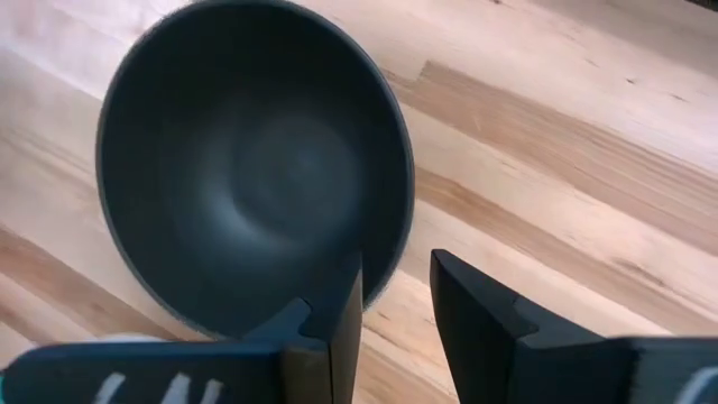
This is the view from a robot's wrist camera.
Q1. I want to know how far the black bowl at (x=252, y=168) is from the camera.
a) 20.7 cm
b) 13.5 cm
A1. a) 20.7 cm

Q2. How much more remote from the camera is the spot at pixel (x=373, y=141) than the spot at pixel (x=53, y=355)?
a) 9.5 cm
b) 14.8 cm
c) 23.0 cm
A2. b) 14.8 cm

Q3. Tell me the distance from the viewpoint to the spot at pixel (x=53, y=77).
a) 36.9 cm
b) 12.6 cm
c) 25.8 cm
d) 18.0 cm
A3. c) 25.8 cm

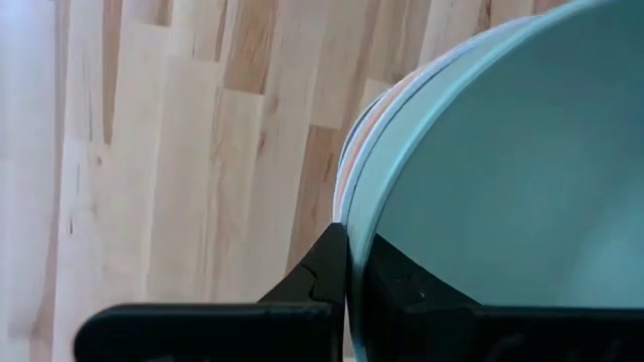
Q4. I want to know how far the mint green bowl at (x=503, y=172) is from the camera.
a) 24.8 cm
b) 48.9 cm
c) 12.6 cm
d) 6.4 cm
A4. c) 12.6 cm

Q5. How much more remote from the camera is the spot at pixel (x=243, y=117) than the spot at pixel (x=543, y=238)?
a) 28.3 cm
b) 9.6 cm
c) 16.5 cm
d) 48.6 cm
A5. c) 16.5 cm

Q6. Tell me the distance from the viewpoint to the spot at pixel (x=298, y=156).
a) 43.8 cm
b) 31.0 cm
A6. b) 31.0 cm

